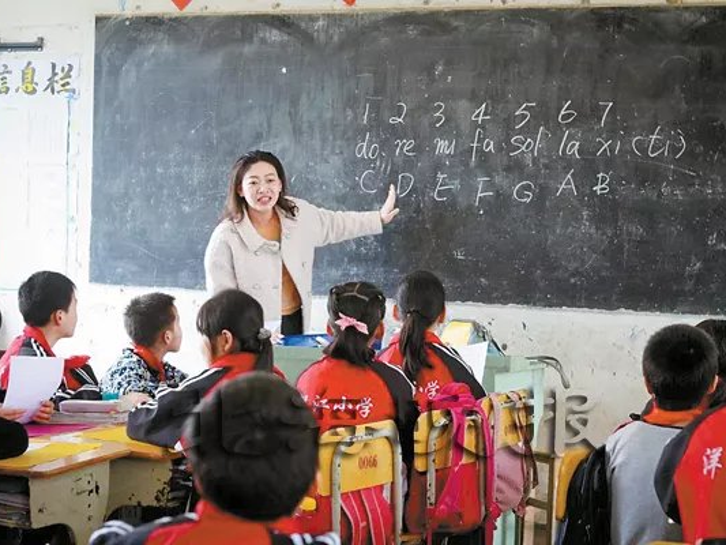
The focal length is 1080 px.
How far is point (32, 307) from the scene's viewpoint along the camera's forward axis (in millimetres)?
3342

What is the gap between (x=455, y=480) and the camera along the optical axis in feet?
9.25

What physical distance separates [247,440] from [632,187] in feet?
11.1

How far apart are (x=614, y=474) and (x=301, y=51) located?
3.11 meters

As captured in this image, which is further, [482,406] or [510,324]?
[510,324]

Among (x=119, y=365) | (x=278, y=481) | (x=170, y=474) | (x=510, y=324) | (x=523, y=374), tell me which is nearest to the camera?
(x=278, y=481)

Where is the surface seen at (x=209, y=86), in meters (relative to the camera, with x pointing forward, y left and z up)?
(5.09, 0.72, 0.87)

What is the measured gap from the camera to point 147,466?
2780 millimetres

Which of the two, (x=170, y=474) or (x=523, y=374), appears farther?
(x=523, y=374)

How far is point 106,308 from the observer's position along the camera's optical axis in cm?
529

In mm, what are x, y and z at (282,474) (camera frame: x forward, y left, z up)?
(1373, 102, -257)

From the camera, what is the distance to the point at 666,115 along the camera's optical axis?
441cm

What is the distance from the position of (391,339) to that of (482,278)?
1359mm

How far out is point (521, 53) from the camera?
181 inches

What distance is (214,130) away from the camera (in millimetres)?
5088

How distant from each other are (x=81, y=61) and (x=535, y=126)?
229 cm

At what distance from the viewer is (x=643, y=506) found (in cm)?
227

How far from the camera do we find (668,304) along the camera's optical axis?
4431 millimetres

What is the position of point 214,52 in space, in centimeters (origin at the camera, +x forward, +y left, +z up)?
(508, 70, 103)

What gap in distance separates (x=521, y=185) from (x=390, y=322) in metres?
0.81

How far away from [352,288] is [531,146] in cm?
182

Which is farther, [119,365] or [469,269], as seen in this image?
[469,269]

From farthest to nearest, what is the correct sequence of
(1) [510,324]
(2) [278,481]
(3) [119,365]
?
1. (1) [510,324]
2. (3) [119,365]
3. (2) [278,481]
